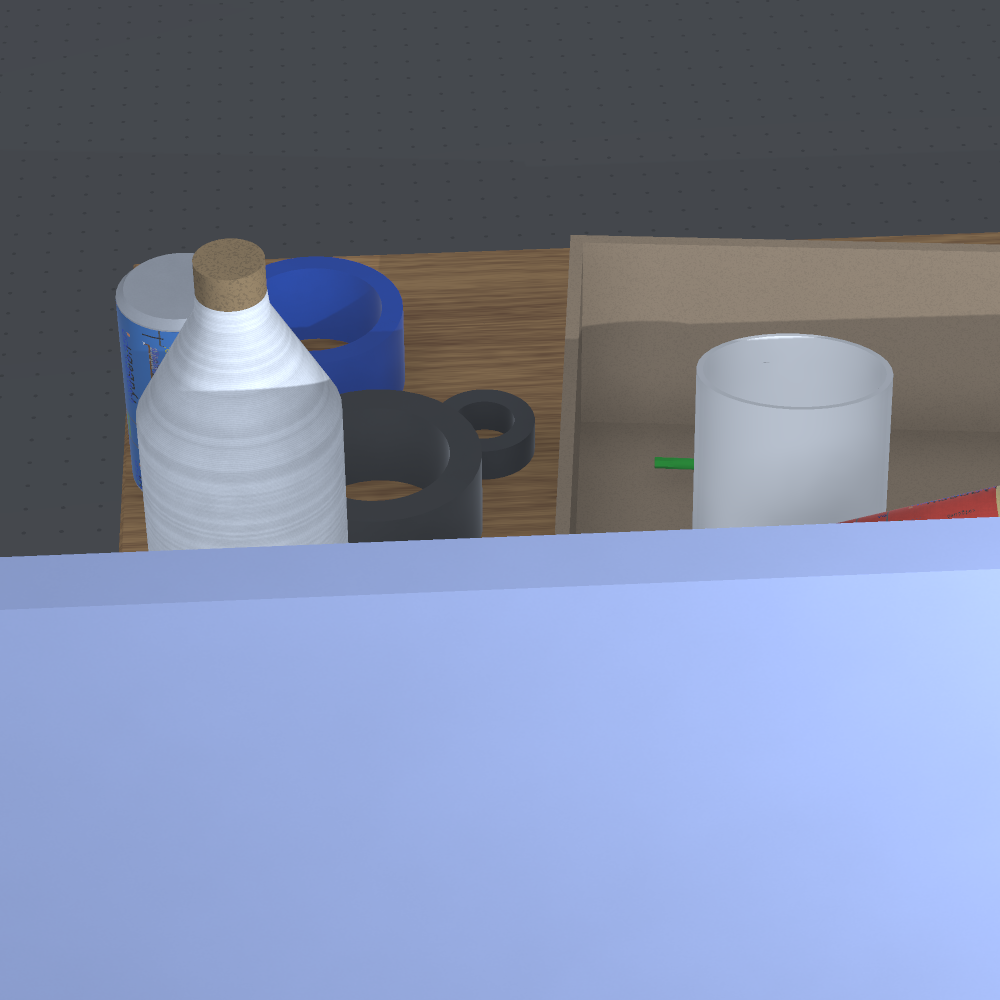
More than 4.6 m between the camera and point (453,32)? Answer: No
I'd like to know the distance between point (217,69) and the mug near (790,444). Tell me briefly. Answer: Roughly 2.03 m in a straight line.
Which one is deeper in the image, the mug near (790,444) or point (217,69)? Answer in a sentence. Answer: Point (217,69) sits farther back.
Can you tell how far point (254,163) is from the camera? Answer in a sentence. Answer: Its depth is about 3.30 m.
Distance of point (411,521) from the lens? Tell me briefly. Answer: 1.63 m from the camera.
